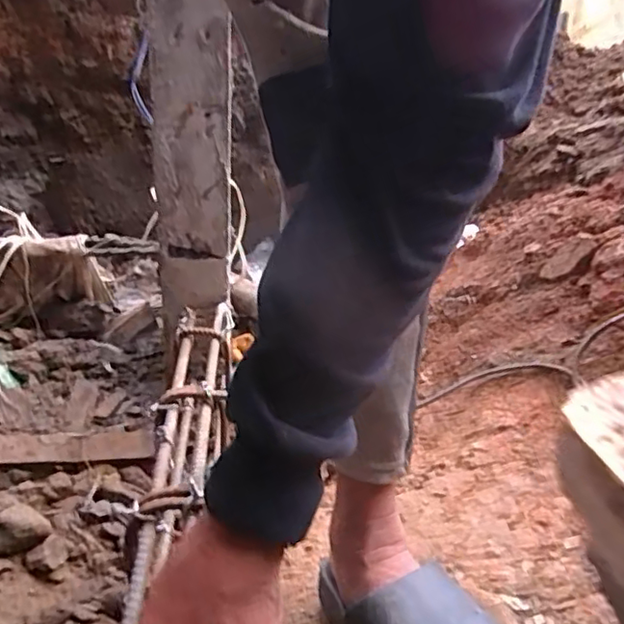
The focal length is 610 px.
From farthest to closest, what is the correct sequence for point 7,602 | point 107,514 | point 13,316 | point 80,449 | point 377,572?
point 13,316 → point 80,449 → point 107,514 → point 7,602 → point 377,572

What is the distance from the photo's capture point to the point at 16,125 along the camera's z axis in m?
1.408

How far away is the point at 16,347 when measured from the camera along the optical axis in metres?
1.024

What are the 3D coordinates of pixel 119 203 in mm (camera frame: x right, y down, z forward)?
(-471, -259, 1502)

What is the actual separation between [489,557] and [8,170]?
1.341m

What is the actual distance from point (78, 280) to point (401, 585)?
83.5cm

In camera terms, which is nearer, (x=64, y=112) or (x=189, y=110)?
(x=189, y=110)

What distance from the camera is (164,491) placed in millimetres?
509

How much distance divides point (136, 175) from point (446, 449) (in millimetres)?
1055

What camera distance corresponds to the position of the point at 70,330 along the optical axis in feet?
3.679

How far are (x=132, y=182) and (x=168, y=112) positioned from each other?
28.36 inches

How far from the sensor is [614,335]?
78.0 cm

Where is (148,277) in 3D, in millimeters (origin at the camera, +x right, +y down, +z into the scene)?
(-400, -78, 1491)

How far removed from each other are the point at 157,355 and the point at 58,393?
197 mm

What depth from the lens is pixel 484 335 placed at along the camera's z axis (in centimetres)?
93.2

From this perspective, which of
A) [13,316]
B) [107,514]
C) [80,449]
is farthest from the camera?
[13,316]

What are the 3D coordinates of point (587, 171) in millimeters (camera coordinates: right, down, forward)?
(573, -286, 1290)

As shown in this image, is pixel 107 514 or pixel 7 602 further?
pixel 107 514

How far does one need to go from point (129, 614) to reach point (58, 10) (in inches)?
53.03

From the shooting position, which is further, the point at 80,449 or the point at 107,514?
the point at 80,449

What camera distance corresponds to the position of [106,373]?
104.2 cm

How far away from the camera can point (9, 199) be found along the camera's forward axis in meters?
1.444

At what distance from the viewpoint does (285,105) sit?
38.7 centimetres
